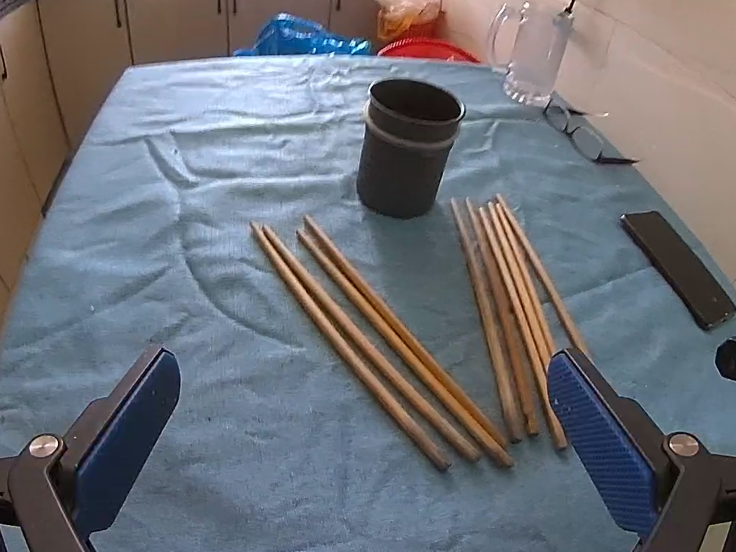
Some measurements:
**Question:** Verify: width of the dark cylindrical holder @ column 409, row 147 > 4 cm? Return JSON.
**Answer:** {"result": true}

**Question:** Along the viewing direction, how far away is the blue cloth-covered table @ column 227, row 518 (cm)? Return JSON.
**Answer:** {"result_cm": 18.3}

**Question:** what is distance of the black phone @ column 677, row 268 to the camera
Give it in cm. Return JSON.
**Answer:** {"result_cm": 36.3}

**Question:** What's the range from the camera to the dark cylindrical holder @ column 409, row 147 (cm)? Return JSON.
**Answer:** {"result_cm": 33.1}

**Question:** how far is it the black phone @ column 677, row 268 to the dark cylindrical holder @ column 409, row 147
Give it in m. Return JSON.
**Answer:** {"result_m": 0.309}

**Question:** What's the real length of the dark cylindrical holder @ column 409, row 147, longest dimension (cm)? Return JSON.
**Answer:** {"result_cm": 12.5}

